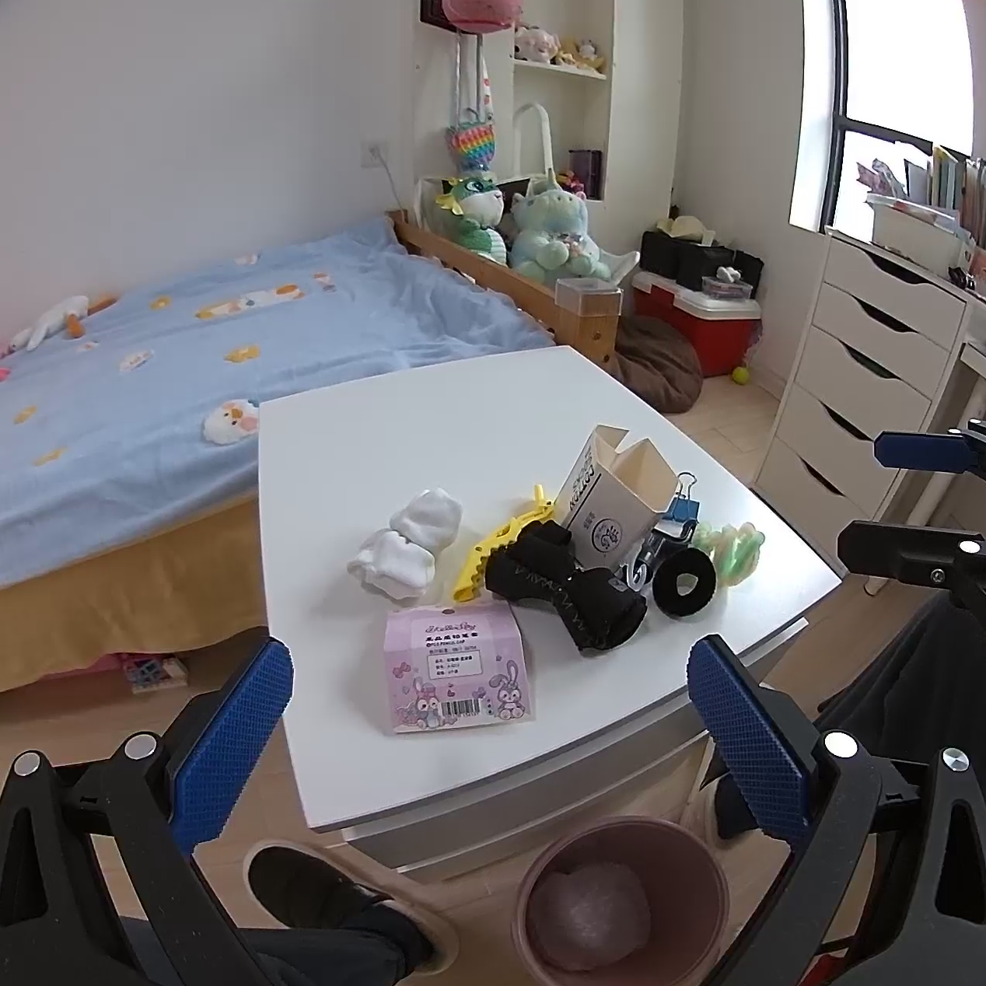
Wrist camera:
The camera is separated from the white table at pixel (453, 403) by 41 cm.
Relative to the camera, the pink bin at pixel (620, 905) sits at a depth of 43 cm.
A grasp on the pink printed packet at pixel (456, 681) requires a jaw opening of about 6 cm.
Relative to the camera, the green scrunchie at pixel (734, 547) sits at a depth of 24 cm.
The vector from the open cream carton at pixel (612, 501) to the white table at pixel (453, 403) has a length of 22 cm.
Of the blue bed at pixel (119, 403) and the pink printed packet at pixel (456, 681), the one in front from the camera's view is the pink printed packet.
